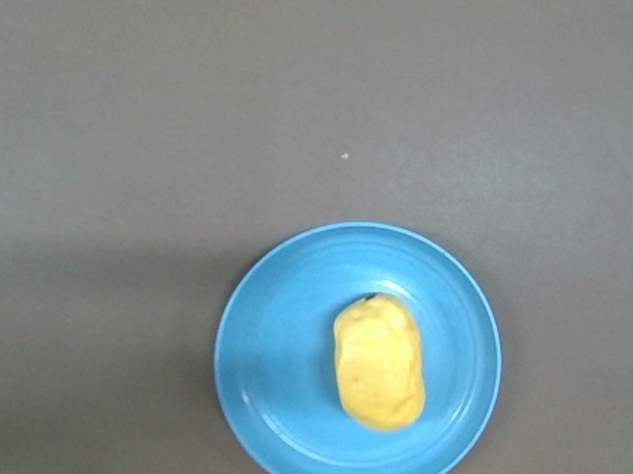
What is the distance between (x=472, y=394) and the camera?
38.7cm

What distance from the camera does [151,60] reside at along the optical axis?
0.42 metres

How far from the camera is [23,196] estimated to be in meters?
0.43

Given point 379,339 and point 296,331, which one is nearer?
point 379,339

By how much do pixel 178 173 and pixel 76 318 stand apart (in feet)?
0.42

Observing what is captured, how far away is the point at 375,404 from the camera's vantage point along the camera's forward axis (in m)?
0.36

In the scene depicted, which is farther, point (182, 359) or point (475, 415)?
point (182, 359)

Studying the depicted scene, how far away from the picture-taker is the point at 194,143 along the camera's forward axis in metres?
0.42

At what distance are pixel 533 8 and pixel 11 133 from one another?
37.2 centimetres

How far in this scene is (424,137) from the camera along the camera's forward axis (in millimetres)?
404

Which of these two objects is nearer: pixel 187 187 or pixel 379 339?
pixel 379 339

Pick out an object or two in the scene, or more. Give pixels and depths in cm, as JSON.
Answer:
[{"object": "potato", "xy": [379, 361], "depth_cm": 36.0}]

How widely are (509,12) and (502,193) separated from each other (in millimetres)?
124

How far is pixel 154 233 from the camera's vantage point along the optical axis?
1.390 feet

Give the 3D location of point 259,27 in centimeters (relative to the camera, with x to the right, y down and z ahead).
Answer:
(-3.8, -14.3, 41.4)

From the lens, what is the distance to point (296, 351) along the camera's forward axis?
408 mm

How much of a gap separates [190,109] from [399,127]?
0.14m

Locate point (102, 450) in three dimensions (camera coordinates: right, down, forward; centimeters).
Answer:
(-15.6, 15.7, 43.0)
